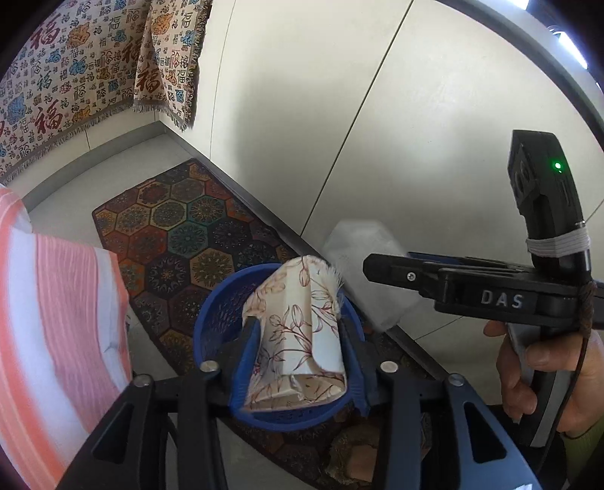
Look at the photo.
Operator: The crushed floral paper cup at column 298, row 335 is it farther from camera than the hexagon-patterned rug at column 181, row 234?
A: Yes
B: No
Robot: B: No
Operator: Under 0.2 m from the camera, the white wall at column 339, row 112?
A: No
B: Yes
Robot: A: No
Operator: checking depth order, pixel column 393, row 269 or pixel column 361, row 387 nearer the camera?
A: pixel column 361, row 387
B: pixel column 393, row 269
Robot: A: pixel column 361, row 387
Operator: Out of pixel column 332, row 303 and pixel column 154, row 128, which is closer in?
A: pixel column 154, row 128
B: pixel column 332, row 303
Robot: B: pixel column 332, row 303
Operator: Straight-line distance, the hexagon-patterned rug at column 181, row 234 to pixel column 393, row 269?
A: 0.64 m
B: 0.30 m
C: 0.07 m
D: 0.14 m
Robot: A: 0.64 m
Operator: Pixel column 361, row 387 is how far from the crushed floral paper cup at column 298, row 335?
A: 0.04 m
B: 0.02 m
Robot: A: 0.04 m
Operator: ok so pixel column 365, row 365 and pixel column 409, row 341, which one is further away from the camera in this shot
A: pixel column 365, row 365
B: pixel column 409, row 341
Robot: B: pixel column 409, row 341
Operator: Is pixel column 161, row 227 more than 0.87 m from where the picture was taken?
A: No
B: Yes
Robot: A: No
